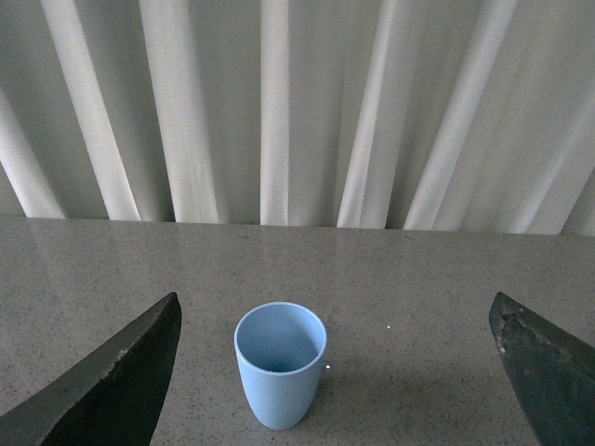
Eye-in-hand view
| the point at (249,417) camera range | 36.8 centimeters |
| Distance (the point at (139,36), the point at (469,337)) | 60.1 centimeters |
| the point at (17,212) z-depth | 68.9 centimeters |
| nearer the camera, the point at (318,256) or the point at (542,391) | The point at (542,391) |
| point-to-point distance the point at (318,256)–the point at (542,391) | 51.2 centimeters |
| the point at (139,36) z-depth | 52.0 centimeters |
